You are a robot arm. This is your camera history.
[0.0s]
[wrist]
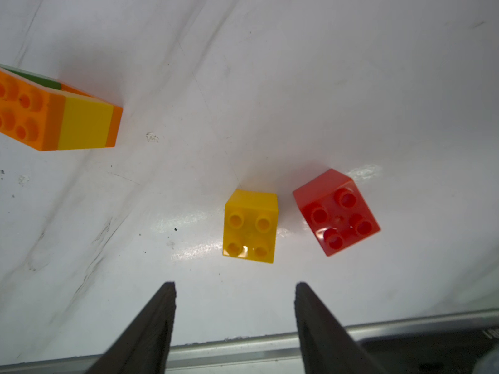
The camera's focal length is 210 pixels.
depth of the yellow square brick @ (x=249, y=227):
127 millimetres
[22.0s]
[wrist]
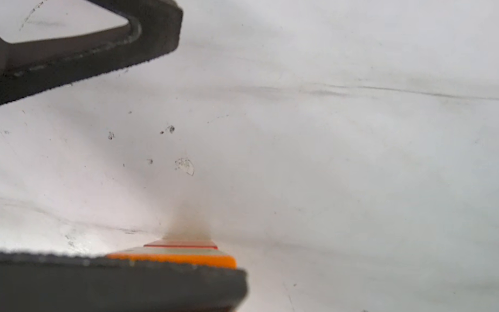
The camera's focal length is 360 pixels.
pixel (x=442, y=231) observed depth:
246 millimetres
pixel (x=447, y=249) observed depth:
245 millimetres
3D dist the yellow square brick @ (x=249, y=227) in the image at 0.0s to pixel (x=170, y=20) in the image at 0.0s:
149 millimetres
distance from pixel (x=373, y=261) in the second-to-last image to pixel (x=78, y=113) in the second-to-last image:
225 millimetres
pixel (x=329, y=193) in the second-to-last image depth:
120 millimetres
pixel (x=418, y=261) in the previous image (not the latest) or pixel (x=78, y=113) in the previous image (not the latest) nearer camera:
pixel (x=78, y=113) in the previous image (not the latest)
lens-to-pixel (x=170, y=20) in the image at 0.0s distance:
145 millimetres
